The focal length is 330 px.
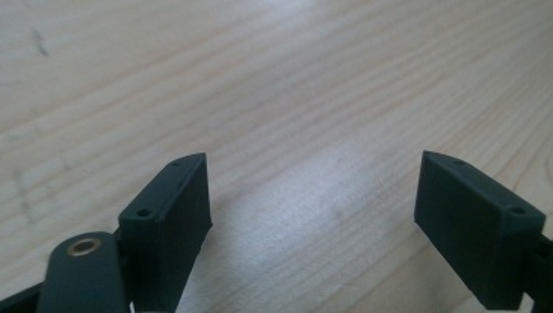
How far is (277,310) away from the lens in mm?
120

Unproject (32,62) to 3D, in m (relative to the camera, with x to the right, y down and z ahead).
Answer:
(-0.118, -0.045, 0.159)

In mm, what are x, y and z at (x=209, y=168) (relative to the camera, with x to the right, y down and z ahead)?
(-29, 5, 141)

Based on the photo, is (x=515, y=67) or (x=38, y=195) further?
(x=515, y=67)

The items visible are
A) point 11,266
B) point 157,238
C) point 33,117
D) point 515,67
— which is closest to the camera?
point 157,238

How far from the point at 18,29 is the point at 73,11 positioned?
27 mm

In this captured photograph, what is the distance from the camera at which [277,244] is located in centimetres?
12.9

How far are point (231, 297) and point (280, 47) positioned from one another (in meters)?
0.118

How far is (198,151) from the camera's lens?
0.470ft

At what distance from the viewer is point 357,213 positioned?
0.442 ft

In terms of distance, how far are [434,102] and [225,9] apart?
11.8 centimetres

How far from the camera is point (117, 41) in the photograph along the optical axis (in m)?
0.166

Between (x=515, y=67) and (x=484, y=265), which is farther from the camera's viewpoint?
(x=515, y=67)

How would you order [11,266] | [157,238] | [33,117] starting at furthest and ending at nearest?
[33,117] → [11,266] → [157,238]

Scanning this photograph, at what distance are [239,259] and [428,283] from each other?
0.240 feet

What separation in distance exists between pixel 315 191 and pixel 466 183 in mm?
66

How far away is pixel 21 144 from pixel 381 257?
158mm

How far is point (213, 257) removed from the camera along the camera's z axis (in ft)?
0.414

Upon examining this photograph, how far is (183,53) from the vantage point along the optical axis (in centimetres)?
16.3

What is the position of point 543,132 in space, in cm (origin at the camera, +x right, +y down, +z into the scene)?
(12.7, -1.1, 15.3)

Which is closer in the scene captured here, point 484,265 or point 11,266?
point 484,265

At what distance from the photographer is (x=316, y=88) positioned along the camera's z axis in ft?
0.518

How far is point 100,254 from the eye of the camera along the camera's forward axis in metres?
0.063
